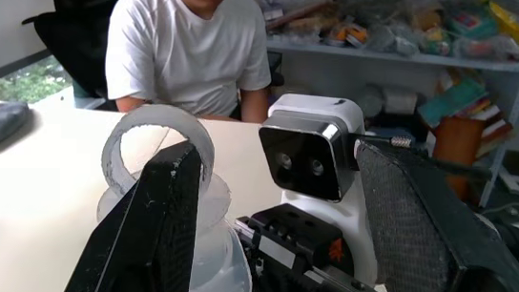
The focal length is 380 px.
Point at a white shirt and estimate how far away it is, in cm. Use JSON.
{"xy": [174, 57], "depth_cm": 101.9}
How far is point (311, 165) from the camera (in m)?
0.179
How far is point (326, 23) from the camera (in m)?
1.565
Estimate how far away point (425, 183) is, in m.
0.072
